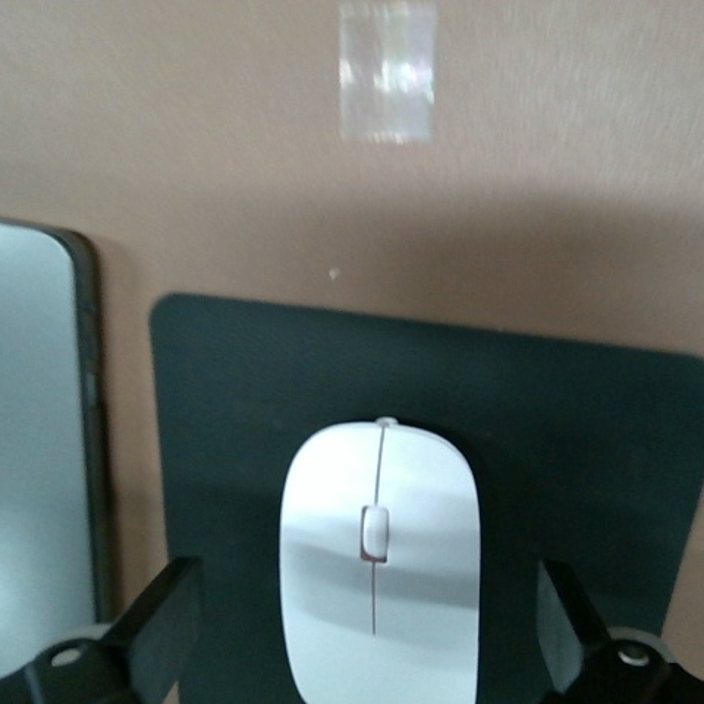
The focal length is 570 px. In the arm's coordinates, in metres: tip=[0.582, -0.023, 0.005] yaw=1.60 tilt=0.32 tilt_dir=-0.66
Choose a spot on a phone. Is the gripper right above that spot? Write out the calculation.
Phone: at (19, 490)
Going straight down, the gripper lands at: (372, 573)
Offset right in the picture ≈ -0.123 m
Offset up in the picture ≈ 0.012 m
Picture right, in the arm's axes = (cos(yaw), sin(yaw)) = (cos(1.60), sin(1.60)) = (-0.029, 1.000)
Picture up, in the arm's axes = (-sin(yaw), cos(yaw)) = (-1.000, -0.029)
Move = offset right × picture right + offset up × picture up = -0.123 × (-0.029, 1.000) + 0.012 × (-1.000, -0.029) = (-0.008, -0.123) m
New position = tip + move = (0.582, -0.023) + (-0.008, -0.123) = (0.574, -0.146) m
Length of the move = √((-0.008)² + (-0.123)²) = 0.123 m
Lined up (within 0.02 m)? 0.123 ≥ 0.02, so no
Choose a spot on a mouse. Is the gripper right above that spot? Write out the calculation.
Mouse: at (379, 512)
Going straight down, the gripper lands at: (372, 573)
Offset right in the picture ≈ 0.003 m
Offset up in the picture ≈ 0.020 m
Picture right, in the arm's axes = (cos(yaw), sin(yaw)) = (cos(1.60), sin(1.60)) = (-0.029, 1.000)
Picture up, in the arm's axes = (-sin(yaw), cos(yaw)) = (-1.000, -0.029)
Move = offset right × picture right + offset up × picture up = 0.003 × (-0.029, 1.000) + 0.020 × (-1.000, -0.029) = (-0.020, 0.002) m
New position = tip + move = (0.582, -0.023) + (-0.020, 0.002) = (0.562, -0.021) m
Length of the move = √((-0.020)² + 0.002²) = 0.02010 m
Lined up (within 0.02 m)? 0.02010 ≥ 0.02, so no
